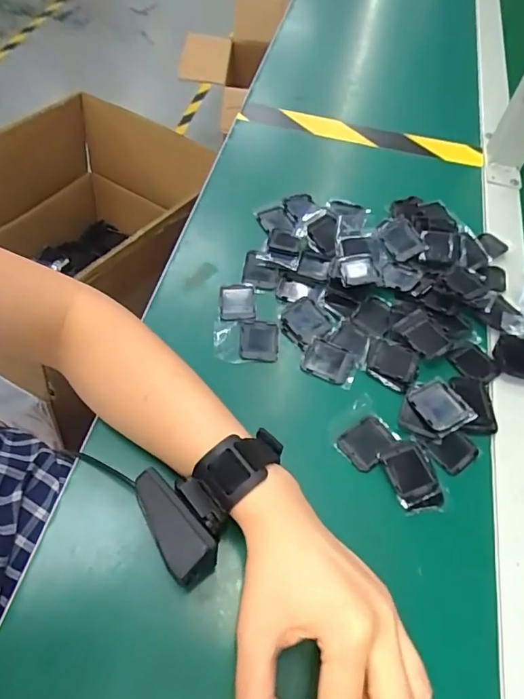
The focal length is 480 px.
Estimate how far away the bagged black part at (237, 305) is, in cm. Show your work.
Opposite edges: (237, 284), (237, 321)
Real size ≈ 3.3 cm
Size in the image = 321 - 284 = 37 px
Depth = focal length × real size / size in the image = 480 × 3.3 / 37 = 42.8 cm
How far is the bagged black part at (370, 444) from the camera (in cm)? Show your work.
Opposite edges: (348, 459), (384, 424)
Real size ≈ 3.9 cm
Size in the image = √((384 - 348)² + (459 - 424)²) = 50 px
Depth = focal length × real size / size in the image = 480 × 3.9 / 50 = 37.4 cm
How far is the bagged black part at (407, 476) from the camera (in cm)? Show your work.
Opposite edges: (399, 441), (431, 507)
Real size ≈ 5.4 cm
Size in the image = √((431 - 399)² + (507 - 441)²) = 73 px
Depth = focal length × real size / size in the image = 480 × 5.4 / 73 = 35.5 cm
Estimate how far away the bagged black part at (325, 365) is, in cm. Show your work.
Opposite edges: (304, 351), (352, 373)
Real size ≈ 4.4 cm
Size in the image = √((352 - 304)² + (373 - 351)²) = 53 px
Depth = focal length × real size / size in the image = 480 × 4.4 / 53 = 39.8 cm
